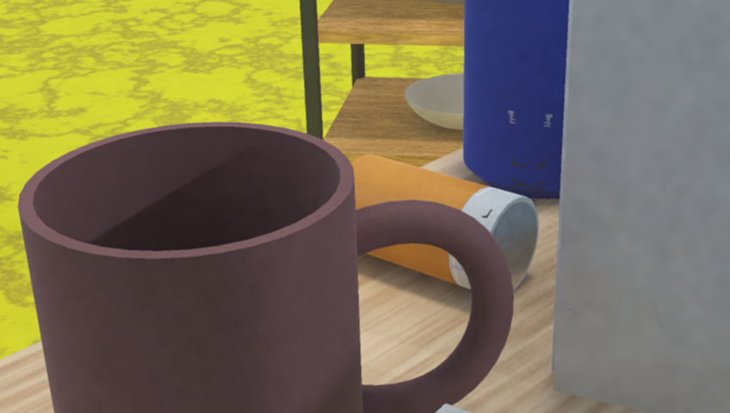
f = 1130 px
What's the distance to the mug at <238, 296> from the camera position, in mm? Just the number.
217
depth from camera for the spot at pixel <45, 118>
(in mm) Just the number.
2445
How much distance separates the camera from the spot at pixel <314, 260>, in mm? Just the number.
225
